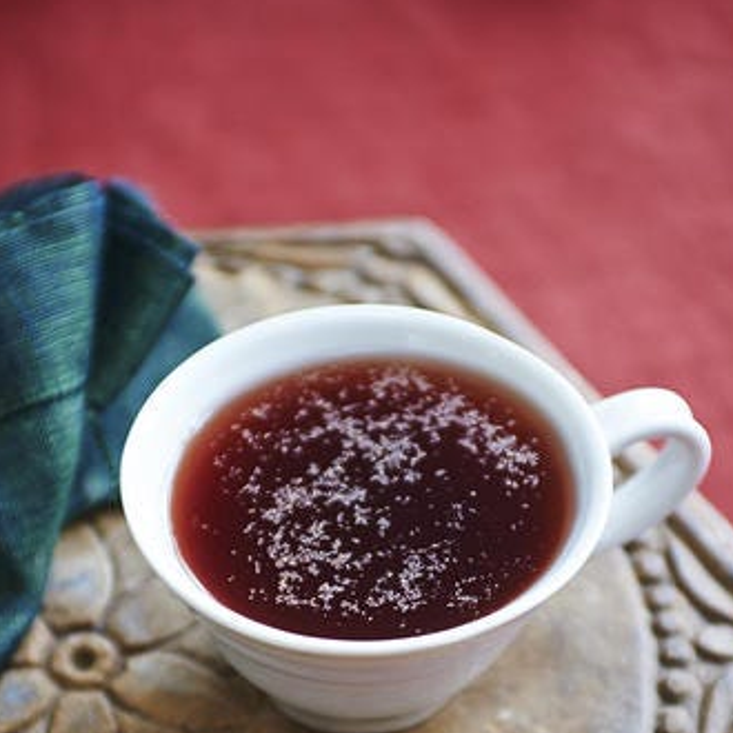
<question>Would a ruler show the white ceramic cup near [436, 656] as wider than 17 centimetres? (yes/no)</question>
<answer>no</answer>
<question>What's the end-to-end length of the red tea near [372, 500]? (Unit: centimeters) Roughly is fine. Spell it out.</question>
<answer>eight centimetres</answer>
<question>Quick check: the teacup rim near [320, 645] wider than 7 centimetres? (yes/no)</question>
<answer>yes</answer>
